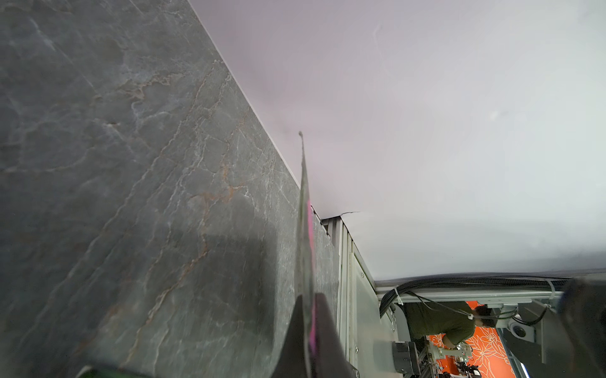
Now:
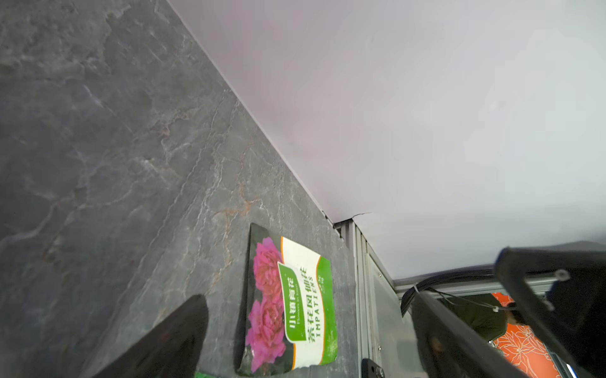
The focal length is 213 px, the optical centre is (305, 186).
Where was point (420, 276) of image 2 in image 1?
[401, 279]
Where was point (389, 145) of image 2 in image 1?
[386, 144]
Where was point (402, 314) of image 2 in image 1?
[381, 315]
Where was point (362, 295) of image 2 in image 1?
[343, 295]
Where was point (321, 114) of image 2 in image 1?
[319, 103]
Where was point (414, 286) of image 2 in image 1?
[394, 289]
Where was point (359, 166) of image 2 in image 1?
[353, 162]
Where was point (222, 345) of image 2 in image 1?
[187, 347]
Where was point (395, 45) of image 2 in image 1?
[405, 36]
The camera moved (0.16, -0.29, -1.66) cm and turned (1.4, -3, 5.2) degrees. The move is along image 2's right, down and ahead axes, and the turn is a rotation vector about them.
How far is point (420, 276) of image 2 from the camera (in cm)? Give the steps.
Match in image 1: (401, 279)
Lens distortion: small
Without the rotation = (401, 279) rotated by (-1.4, 3, -5.2) degrees = (425, 278)
Parallax in x = 425 − 420 = 5 px, too small to triangulate
Depth ≈ 55.3 cm
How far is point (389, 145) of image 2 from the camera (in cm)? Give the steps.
Match in image 1: (386, 144)
Lens distortion: small
Without the rotation = (386, 144) rotated by (-1.4, 3, -5.2) degrees = (395, 141)
Parallax in x = 395 − 389 = 6 px, too small to triangulate
Depth ≈ 32.2 cm
